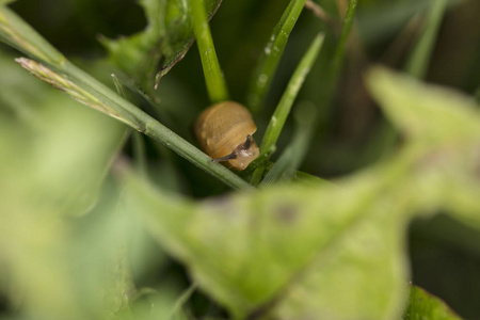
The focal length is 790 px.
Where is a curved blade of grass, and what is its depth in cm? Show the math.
Pixel: (286, 106)
Edge pixels: (251, 181), (320, 33)
Size in pixels = sqrt((320 - 251)^2 + (181 - 33)^2) = 163 px
Physical size: about 3.1 cm
Depth = focal length * physical size / size in pixels = 790 * 3.1 / 163 = 15.0 cm
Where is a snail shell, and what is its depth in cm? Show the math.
Pixel: (227, 133)
Edge pixels: (207, 108), (249, 163)
Size in pixels = sqrt((249 - 207)^2 + (163 - 108)^2) = 69 px
Physical size: about 1.5 cm
Depth = focal length * physical size / size in pixels = 790 * 1.5 / 69 = 17.2 cm
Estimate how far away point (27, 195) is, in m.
0.13
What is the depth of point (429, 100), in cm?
10.7
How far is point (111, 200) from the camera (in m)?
0.15
